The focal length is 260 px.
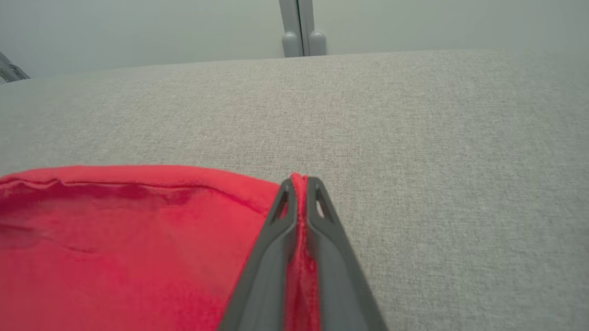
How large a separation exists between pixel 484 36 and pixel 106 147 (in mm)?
706

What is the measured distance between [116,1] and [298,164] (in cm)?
73.2

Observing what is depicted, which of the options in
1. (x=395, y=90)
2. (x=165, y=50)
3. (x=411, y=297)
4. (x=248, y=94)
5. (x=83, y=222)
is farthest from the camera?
(x=165, y=50)

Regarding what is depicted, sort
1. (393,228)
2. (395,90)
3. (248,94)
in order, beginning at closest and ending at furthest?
(393,228) → (395,90) → (248,94)

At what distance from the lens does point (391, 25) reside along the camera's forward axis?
565mm

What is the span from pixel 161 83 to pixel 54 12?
66.9cm

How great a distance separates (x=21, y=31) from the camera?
2.357ft

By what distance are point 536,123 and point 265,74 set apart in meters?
0.26

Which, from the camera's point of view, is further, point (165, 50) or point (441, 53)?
point (165, 50)

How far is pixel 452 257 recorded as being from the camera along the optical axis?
150 millimetres

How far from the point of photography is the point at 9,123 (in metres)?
0.32

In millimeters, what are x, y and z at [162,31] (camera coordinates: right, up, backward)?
(-347, 353, -663)

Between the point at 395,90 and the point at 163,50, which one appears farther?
the point at 163,50

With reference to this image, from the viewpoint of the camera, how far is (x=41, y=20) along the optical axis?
0.68m

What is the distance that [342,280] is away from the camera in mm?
64

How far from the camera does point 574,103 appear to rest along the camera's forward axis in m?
0.21

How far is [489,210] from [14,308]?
32.3 cm

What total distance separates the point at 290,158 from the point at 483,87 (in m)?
0.20

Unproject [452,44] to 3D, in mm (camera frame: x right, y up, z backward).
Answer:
(351, 269, -565)

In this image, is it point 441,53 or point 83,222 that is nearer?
point 83,222

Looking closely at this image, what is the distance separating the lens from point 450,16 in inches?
20.74

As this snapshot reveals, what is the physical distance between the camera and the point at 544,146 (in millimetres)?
189

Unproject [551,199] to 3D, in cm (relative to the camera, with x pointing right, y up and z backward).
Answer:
(16.7, -2.2, -16.3)
